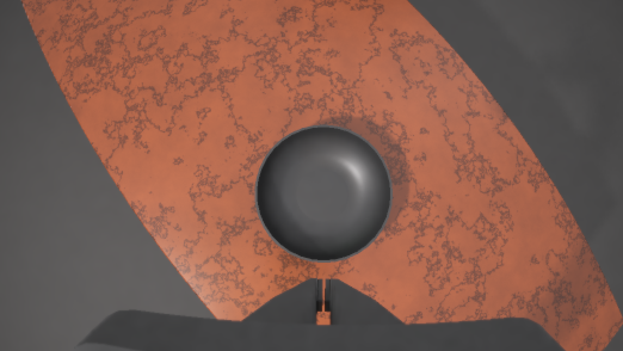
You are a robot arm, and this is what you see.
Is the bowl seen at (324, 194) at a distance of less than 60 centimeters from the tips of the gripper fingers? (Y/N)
Y
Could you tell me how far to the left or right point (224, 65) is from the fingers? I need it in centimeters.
Left by 14.8 centimeters
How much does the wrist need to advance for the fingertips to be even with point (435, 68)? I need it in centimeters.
37.3 centimeters
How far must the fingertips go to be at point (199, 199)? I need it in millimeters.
350 millimeters
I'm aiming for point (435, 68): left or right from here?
Right
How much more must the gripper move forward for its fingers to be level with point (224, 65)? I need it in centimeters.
35.3 centimeters
